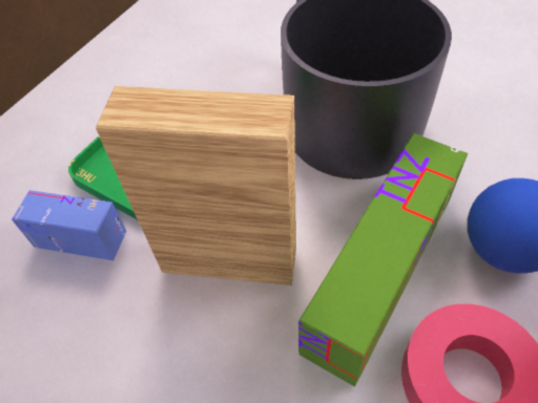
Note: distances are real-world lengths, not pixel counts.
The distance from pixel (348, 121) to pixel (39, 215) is 183mm.
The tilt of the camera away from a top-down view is 36°.
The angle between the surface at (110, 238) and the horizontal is 90°.
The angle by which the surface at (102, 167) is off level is 0°.
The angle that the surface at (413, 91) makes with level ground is 90°.
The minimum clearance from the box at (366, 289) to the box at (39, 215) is 123mm.
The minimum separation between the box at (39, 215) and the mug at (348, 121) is 121mm.
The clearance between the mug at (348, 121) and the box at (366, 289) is 7mm.
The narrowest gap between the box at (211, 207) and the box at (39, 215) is 30mm.
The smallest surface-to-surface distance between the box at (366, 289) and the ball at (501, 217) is 13mm.
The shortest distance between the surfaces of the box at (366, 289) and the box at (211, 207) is 23mm.
